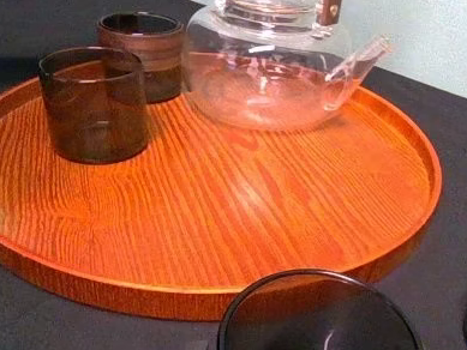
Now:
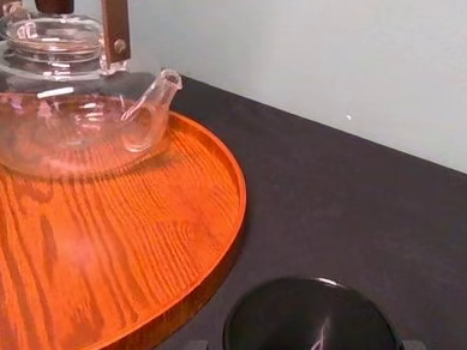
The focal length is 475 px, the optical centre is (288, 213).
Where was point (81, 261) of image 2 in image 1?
[302, 199]
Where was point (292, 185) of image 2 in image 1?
[463, 152]
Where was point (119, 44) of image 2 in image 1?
[333, 9]
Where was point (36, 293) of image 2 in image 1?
[275, 220]
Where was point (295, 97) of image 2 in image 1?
[445, 74]
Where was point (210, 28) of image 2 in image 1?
[364, 4]
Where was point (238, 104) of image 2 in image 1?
[388, 78]
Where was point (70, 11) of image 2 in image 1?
out of view
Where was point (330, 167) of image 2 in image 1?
out of view
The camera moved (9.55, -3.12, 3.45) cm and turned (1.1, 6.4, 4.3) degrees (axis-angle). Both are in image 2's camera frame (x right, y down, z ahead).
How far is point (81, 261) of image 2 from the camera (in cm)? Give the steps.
In image 1: (302, 199)
Lens distortion: small
With the camera's turn undone = (302, 199) rotated by (-1.1, -6.4, -4.3) degrees = (248, 209)
Disparity in x = 248 - 81 = 167 px
Pixels from centre = 248 - 288 = -40 px
Depth = (focal length * move right - pixels from centre * move ahead) / disparity = (475 * 9.55 - (-40) * 3.45) / 167 = (4536.25 - (-138)) / 167 = 4674.25 / 167 = 28.0 cm
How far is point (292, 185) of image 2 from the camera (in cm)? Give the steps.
In image 1: (463, 152)
Lens distortion: small
With the camera's turn undone = (463, 152) rotated by (-1.1, -6.4, -4.3) degrees = (400, 153)
Disparity in x = 400 - 292 = 108 px
Pixels from centre = 400 - 288 = 112 px
Depth = (focal length * move right - pixels from centre * move ahead) / disparity = (475 * 9.55 - 112 * 3.45) / 108 = (4536.25 - 386.4) / 108 = 4149.85 / 108 = 38.4 cm
